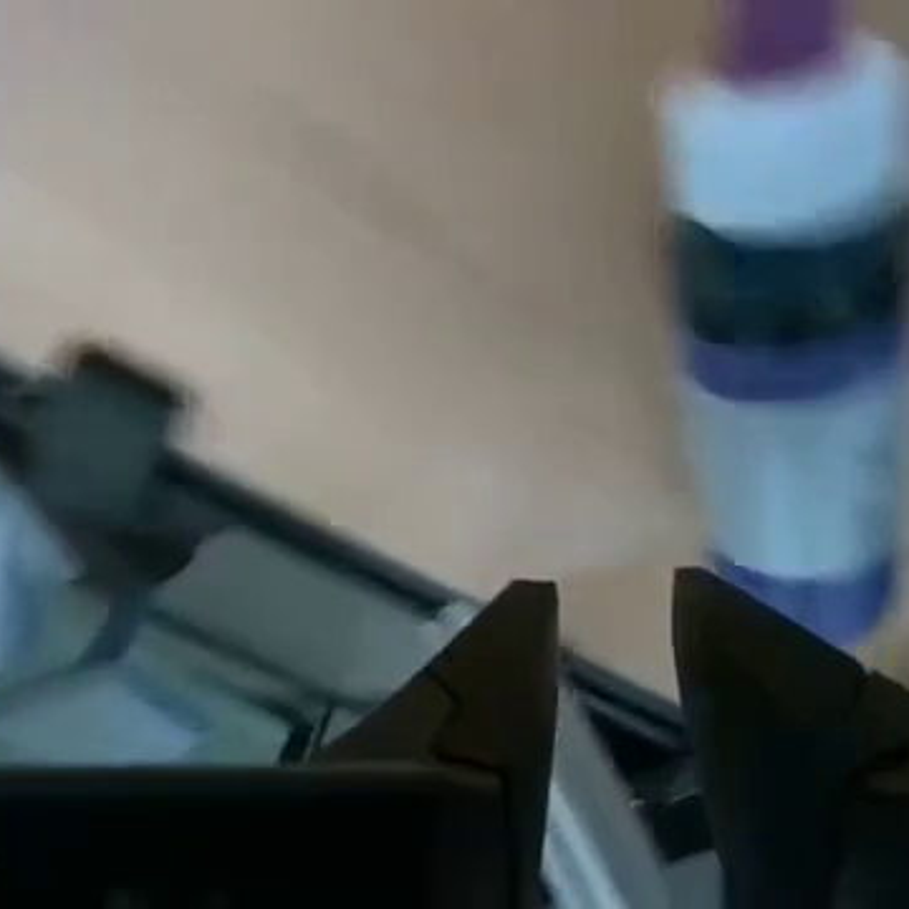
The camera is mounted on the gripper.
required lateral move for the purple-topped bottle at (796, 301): Right
